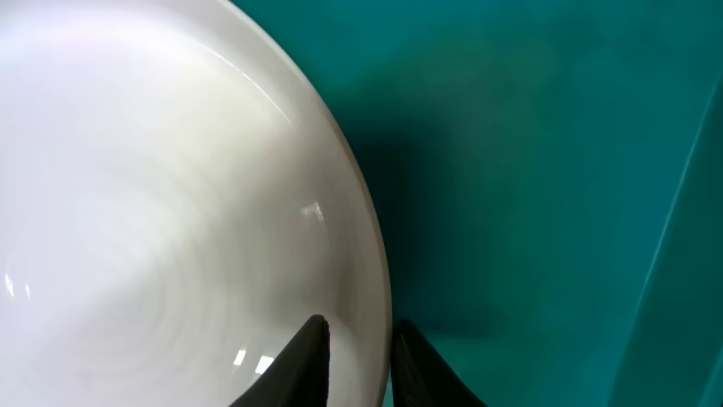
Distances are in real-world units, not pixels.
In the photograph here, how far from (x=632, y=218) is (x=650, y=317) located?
27 mm

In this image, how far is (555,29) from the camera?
0.096 metres

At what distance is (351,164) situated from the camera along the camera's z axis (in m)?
0.103

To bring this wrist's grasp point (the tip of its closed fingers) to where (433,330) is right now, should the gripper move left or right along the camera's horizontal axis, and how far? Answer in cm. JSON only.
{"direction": "right", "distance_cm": 2.2}

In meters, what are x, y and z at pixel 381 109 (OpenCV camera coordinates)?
(0.006, -0.026, 0.102)

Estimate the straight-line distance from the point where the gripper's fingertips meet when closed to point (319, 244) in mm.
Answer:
27

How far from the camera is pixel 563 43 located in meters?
0.097

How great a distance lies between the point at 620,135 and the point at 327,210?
0.082 metres

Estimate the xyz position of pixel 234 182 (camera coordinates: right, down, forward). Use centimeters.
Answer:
(-3.6, -0.6, 10.6)

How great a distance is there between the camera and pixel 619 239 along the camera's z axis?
3.92 inches

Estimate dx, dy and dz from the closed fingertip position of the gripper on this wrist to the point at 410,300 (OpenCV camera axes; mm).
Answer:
(15, -6, 12)

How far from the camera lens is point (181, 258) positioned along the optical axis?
11.1cm

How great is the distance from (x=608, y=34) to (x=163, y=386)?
6.51 inches

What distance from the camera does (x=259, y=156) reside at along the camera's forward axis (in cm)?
10.5

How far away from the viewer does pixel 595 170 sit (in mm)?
99

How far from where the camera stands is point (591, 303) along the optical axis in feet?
0.335

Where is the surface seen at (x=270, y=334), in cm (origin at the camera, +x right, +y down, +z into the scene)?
(-2.6, 4.0, 11.0)

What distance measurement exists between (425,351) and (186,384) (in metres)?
0.085

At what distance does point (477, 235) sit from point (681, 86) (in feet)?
0.212

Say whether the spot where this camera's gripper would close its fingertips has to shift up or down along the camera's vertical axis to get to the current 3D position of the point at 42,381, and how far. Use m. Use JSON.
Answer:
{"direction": "down", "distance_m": 0.024}

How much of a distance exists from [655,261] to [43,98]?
179 mm

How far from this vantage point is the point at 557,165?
10.0 centimetres
